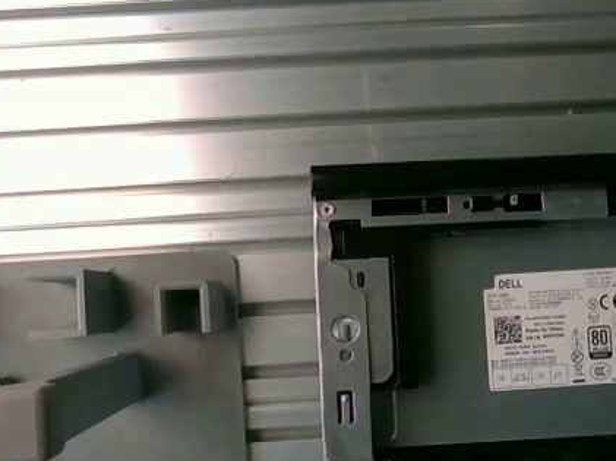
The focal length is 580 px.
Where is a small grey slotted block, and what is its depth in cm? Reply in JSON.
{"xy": [188, 306], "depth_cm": 35.1}
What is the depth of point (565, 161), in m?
0.201
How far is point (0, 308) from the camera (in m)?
0.361
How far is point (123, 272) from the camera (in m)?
0.364
